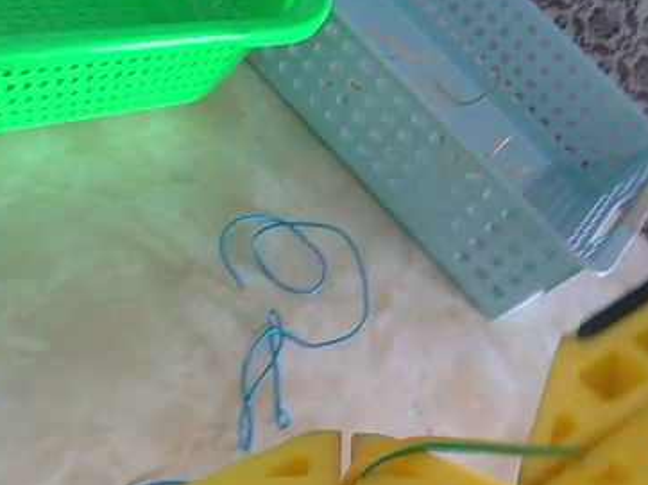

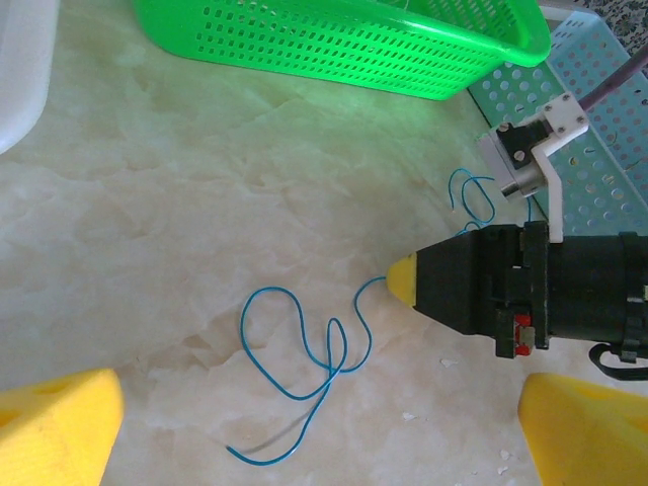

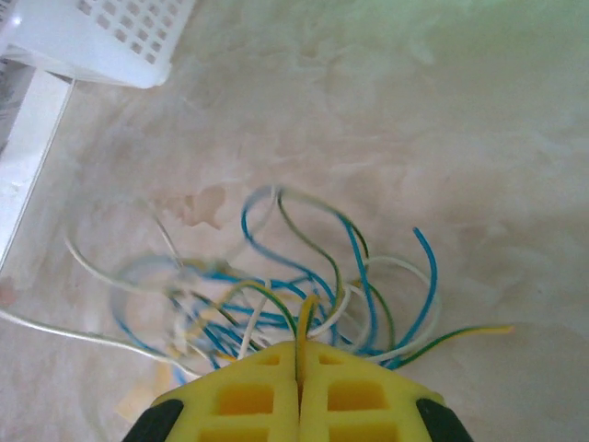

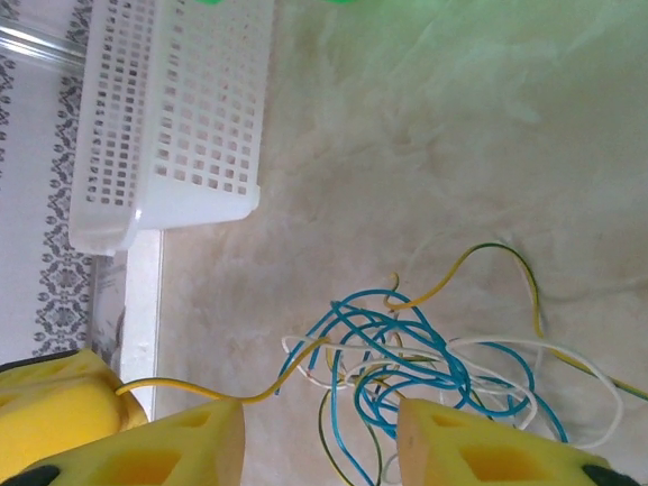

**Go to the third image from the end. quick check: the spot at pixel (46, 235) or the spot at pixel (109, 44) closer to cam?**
The spot at pixel (46, 235)

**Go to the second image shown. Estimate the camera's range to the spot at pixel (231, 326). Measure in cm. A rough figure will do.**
~23 cm

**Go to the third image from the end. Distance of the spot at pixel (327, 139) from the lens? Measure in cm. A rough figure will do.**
~32 cm

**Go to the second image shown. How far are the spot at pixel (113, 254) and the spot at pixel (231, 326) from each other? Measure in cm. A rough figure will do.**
~8 cm

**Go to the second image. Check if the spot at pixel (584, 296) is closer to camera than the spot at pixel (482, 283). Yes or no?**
Yes

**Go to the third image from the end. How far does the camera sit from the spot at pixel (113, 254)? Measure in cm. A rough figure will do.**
~22 cm

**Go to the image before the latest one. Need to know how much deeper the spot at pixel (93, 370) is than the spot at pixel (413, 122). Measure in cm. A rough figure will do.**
~9 cm

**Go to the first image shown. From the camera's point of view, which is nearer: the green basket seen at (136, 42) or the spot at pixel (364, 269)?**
The green basket seen at (136, 42)

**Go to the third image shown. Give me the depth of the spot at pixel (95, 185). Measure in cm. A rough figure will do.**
~33 cm

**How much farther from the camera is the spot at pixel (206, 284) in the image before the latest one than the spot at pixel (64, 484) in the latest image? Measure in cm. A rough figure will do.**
14 cm

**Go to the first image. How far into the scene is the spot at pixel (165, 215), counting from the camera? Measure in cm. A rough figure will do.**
~37 cm

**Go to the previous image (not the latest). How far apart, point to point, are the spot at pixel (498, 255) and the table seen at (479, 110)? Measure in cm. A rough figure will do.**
~6 cm

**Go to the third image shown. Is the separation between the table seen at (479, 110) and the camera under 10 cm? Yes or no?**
No

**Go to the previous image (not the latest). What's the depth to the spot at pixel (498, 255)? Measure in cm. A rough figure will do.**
~12 cm

